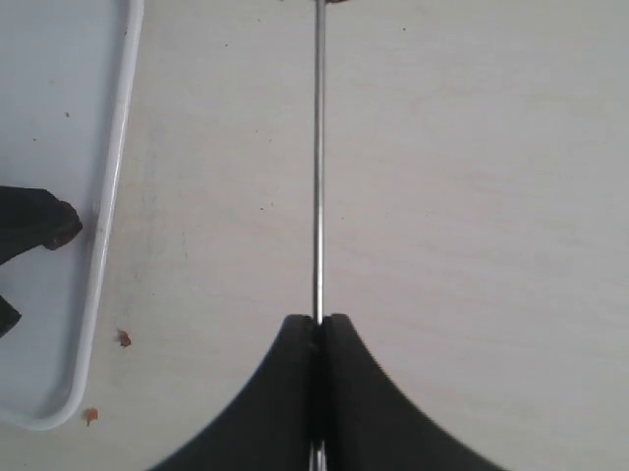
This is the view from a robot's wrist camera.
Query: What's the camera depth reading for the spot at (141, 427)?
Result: 0.262 meters.
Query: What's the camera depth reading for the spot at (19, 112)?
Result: 0.275 meters.
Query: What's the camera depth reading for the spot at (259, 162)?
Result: 0.245 meters.
